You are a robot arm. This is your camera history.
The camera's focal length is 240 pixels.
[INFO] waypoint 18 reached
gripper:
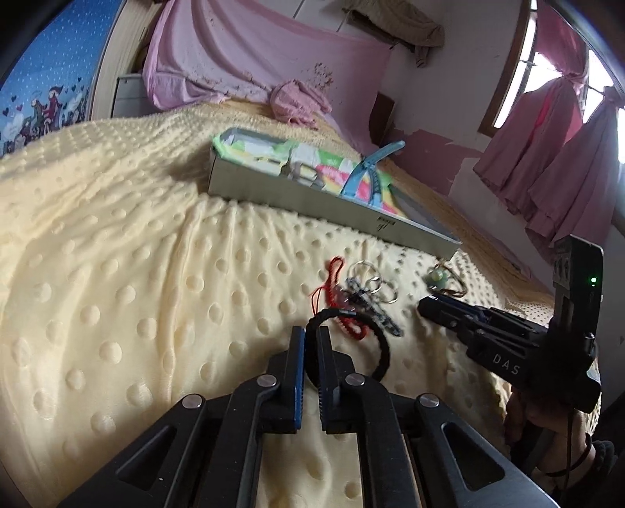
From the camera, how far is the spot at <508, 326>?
From the lens, the spot at <508, 326> is about 15.6 cm away.
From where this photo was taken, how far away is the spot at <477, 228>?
From where the picture was taken, the spot at <477, 228> is about 95.9 cm away.
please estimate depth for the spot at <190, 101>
The spot at <190, 101> sits 88.0 cm from the camera.
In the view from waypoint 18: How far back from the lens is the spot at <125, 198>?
In camera coordinates, the spot at <125, 198> has a depth of 13.2 cm.
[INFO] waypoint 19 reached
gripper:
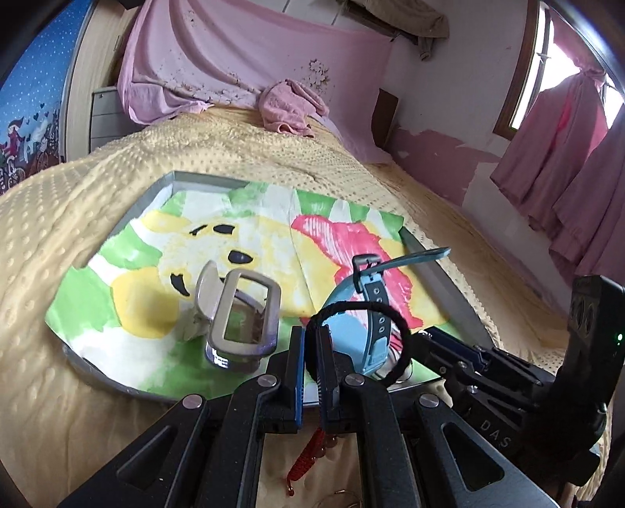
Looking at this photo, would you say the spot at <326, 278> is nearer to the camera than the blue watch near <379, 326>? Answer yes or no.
No
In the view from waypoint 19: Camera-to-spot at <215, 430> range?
The spot at <215, 430> has a depth from the camera of 6.1 cm.
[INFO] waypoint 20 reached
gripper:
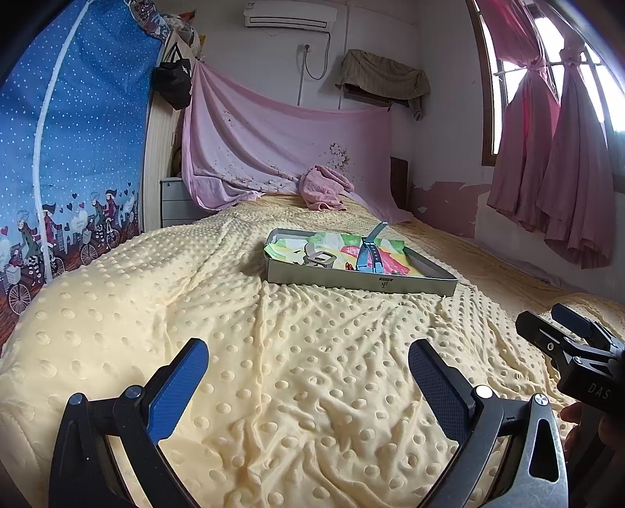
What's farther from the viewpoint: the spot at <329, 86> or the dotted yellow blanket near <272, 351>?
In this photo, of the spot at <329, 86> and the dotted yellow blanket near <272, 351>, the more distant one is the spot at <329, 86>.
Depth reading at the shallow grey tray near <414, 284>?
From the viewpoint of this photo, the shallow grey tray near <414, 284> is 37.3 cm away.
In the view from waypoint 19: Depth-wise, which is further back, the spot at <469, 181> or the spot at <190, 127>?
Of the spot at <469, 181> and the spot at <190, 127>, the more distant from the viewpoint is the spot at <469, 181>.
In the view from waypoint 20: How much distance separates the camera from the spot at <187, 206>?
The distance between the lens and the spot at <187, 206> is 136.2 cm.
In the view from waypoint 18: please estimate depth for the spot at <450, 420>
Relative to the camera, the spot at <450, 420> sits at a depth of 5.3 cm.
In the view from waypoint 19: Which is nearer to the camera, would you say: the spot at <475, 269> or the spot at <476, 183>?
Of the spot at <475, 269> and the spot at <476, 183>, the camera is closer to the spot at <475, 269>.
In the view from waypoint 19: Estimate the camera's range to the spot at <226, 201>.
Looking through the camera, the spot at <226, 201> is about 26.8 cm away.
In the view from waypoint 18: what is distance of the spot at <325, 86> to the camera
The spot at <325, 86> lies at roughly 132.8 cm from the camera.
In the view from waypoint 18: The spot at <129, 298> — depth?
The spot at <129, 298> has a depth from the camera of 9.0 cm.
